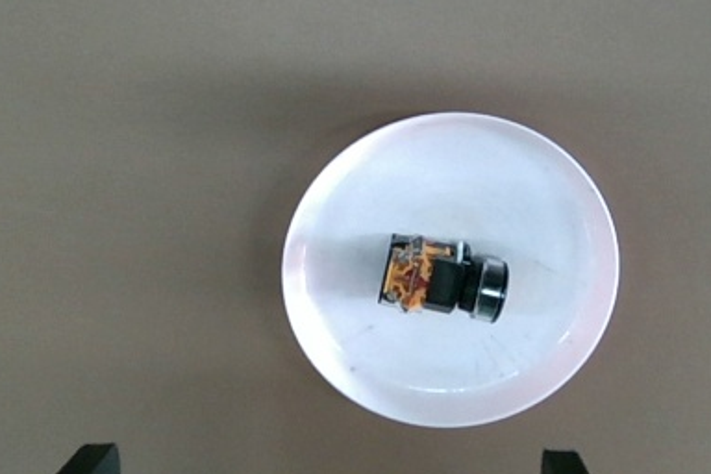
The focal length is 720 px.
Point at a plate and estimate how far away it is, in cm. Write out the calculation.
Position in the image: (480, 180)
Edge pixels: (282, 270), (617, 270)
Apparent size = 617 - 282 = 335 px
True size ≈ 18.5 cm
Distance = focal length · true size / apparent size = 720 · 18.5 / 335 = 39.8 cm
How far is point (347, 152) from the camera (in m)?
0.371
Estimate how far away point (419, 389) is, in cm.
42.8
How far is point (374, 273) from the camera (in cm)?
40.9
